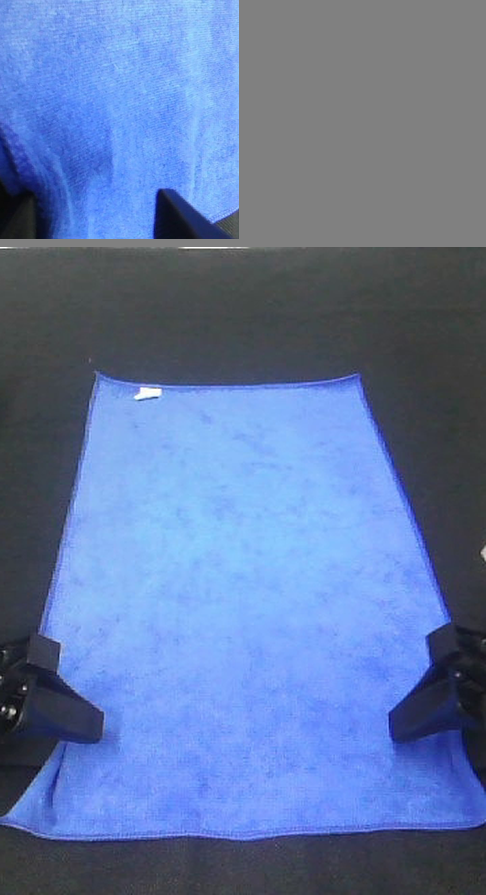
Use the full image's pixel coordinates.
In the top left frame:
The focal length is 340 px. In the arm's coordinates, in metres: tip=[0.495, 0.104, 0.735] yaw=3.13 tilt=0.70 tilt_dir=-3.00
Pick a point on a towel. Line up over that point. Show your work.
Towel: at (134, 79)
Spot straight below the gripper: (68, 201)
Gap right in the image: about 0.039 m
Gap up in the image: about 0.043 m
Image right, in the arm's axes = (cos(yaw), sin(yaw)) = (cos(3.13), sin(3.13)) = (-1.000, 0.012)
Image up, in the arm's axes = (-sin(yaw), cos(yaw)) = (-0.012, -1.000)
Move = gap right * image right + gap up * image up = 0.039 * (-1.000, 0.012) + 0.043 * (-0.012, -1.000) = (-0.040, -0.043) m
Target = tip + move = (0.495, 0.104) + (-0.040, -0.043) = (0.455, 0.061) m
Distance to move = sqrt((-0.040)^2 + (-0.043)^2) = 0.059 m
Already lined up (within 0.02 m)? 0.059 >= 0.02, so no
